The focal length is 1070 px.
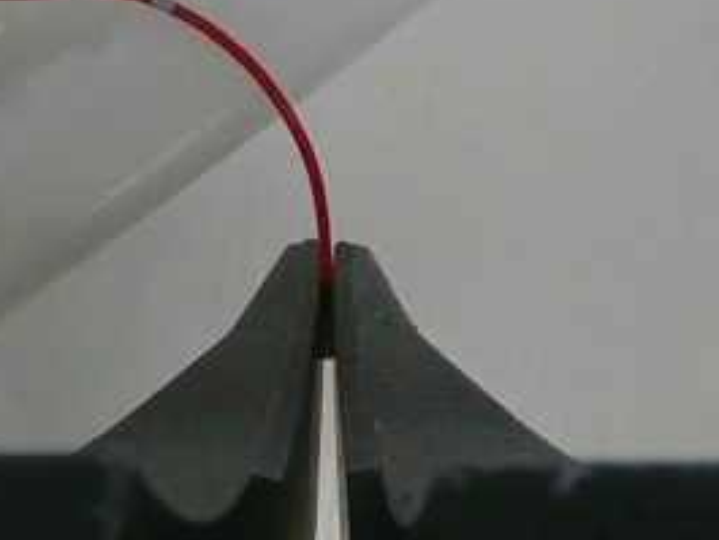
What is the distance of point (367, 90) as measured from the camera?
0.929ft

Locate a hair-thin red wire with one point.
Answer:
[250, 66]

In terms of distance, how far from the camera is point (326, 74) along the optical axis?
13.1 cm

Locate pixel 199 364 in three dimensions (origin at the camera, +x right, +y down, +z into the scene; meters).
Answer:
(-0.015, 0.009, 0.102)

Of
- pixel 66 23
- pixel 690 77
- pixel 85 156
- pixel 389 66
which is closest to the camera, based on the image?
pixel 85 156

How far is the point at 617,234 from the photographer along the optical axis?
300mm

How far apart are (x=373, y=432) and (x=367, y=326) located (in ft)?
0.090

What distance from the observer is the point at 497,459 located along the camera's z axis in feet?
0.261

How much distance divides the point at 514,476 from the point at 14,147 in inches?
3.78

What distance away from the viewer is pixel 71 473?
0.034 m

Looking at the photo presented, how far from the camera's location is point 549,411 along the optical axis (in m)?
0.289

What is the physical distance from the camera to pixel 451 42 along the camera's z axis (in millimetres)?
292

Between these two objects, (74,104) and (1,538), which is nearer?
(1,538)

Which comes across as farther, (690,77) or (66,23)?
(690,77)

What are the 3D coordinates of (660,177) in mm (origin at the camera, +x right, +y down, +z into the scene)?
(86, -27, 306)

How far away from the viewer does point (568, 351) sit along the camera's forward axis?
29.2cm

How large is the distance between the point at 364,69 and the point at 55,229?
0.581 ft

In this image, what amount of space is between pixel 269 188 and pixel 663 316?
116mm
